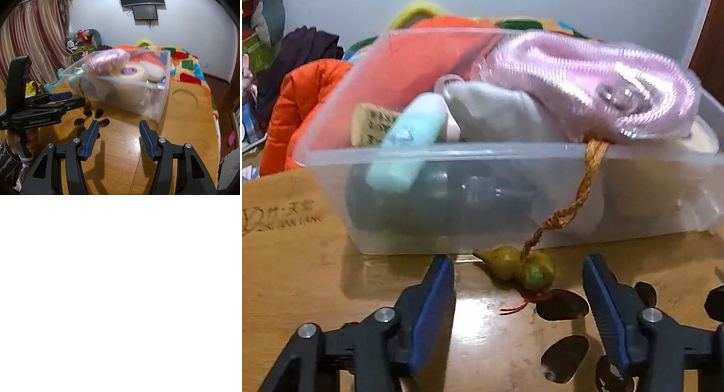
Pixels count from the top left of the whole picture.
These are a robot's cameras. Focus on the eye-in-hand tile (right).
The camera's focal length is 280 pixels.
the grey cloth at x=492, y=113 camera depth	123 mm.
nearest pick (pixel x=496, y=30, pixel x=492, y=82)	Pixel x=492, y=82.
the small green-yellow gourd at x=519, y=266 or pixel x=321, y=68 farther away	Pixel x=321, y=68.
pixel x=417, y=7 vs the wooden table at x=291, y=282 farther	Pixel x=417, y=7.
